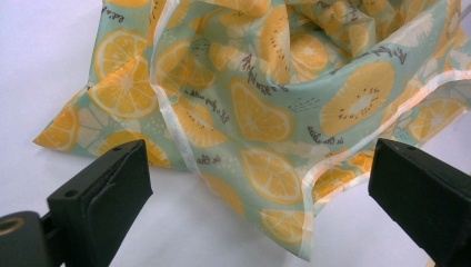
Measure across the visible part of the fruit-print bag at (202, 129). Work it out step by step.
Physical span: about 33.4 cm
Edges: (44, 129), (440, 129)
Span in the image = 440 - 44 = 396 px
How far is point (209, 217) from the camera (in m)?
0.17
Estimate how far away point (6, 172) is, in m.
0.15
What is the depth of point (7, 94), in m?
0.17
